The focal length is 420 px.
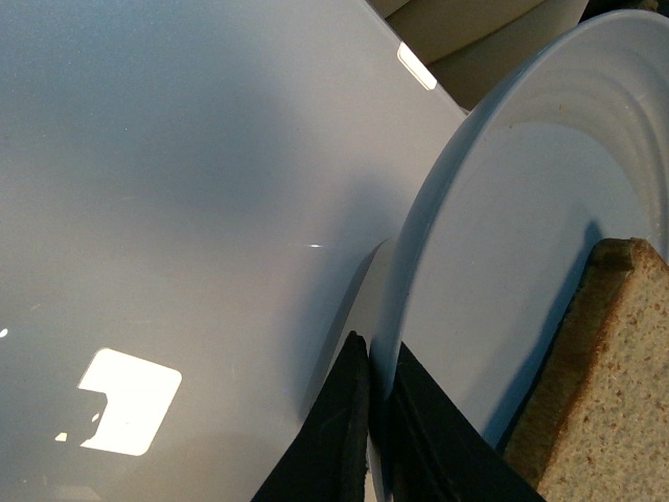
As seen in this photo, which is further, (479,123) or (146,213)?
(146,213)

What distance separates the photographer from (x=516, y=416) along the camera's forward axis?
0.461 feet

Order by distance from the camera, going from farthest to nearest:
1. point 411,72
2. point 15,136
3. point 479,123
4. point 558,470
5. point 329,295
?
point 411,72 > point 329,295 > point 15,136 > point 558,470 > point 479,123

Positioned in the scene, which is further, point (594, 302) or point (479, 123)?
point (594, 302)

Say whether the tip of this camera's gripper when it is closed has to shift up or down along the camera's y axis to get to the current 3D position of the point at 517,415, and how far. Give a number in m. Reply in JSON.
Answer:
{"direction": "down", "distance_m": 0.032}

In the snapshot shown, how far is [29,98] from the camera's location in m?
0.297

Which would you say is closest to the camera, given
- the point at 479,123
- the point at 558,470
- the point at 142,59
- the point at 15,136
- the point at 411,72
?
the point at 479,123

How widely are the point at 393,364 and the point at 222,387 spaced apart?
33.4 cm

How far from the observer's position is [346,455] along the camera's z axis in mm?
63

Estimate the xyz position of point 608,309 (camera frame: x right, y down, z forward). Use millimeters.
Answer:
(92, 17, 139)

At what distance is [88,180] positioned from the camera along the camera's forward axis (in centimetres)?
31.9

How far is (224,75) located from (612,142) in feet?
1.094

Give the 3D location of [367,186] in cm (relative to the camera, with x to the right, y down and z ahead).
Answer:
(3.9, -8.2, 48.8)

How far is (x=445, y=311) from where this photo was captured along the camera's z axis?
0.389 feet

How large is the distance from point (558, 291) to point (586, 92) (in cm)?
6.8

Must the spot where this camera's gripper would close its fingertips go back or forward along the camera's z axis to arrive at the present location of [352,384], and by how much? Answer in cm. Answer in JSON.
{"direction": "back", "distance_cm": 2.4}

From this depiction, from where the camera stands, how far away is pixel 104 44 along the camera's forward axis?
32.5 centimetres

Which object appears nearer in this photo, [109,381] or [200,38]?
[109,381]

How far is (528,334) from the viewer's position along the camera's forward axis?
14.2cm

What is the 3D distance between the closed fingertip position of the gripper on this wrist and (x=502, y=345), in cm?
5.8

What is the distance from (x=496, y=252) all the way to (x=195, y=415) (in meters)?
0.327

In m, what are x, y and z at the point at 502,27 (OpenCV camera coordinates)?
(0.276, -0.376, 0.678)

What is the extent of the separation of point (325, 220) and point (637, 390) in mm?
344

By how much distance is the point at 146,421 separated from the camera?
342 mm

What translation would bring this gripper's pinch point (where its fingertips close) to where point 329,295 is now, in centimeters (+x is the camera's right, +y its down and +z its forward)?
(-1.3, 2.0, 35.3)

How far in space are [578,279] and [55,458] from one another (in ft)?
1.184

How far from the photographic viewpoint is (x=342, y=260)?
0.464m
